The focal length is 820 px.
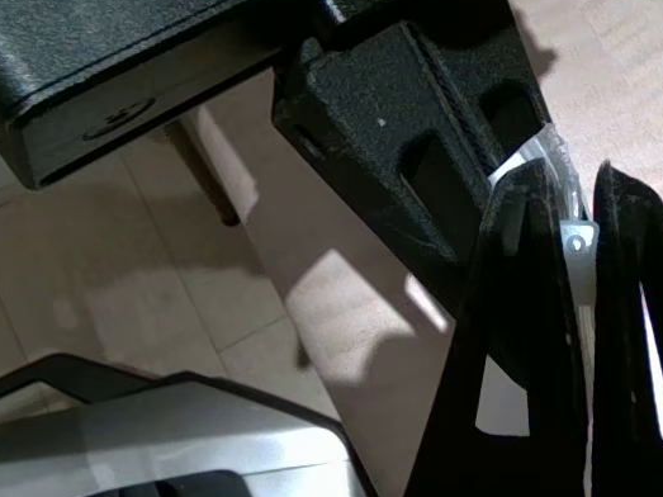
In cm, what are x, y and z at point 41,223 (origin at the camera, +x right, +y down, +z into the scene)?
(-36.8, -3.5, 116.0)

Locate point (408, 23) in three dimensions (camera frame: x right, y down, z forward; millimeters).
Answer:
(12, -35, 124)

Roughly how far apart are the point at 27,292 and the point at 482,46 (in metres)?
1.09

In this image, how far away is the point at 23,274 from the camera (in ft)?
3.76

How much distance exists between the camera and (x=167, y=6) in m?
0.11

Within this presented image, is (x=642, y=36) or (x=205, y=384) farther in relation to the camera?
(x=205, y=384)

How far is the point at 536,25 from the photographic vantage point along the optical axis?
0.27 metres

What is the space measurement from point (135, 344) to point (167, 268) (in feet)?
0.34

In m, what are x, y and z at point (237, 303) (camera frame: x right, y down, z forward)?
(-0.112, 0.068, 1.083)

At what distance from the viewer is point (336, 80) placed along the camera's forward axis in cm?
12.0

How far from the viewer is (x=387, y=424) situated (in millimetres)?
254

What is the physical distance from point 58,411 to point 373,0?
0.77 metres

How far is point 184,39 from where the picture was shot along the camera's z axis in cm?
10.8

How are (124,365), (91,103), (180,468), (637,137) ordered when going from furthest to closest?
(124,365), (180,468), (637,137), (91,103)

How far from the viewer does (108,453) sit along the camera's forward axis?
0.79 meters

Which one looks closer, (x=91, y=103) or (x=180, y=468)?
(x=91, y=103)

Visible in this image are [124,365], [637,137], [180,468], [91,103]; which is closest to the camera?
[91,103]

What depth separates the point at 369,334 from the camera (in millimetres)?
258

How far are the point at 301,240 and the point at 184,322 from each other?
2.767 feet

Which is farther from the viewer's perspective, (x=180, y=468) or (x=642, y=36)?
(x=180, y=468)

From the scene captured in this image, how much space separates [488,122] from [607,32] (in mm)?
159

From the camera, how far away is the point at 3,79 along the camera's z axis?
4.05 inches
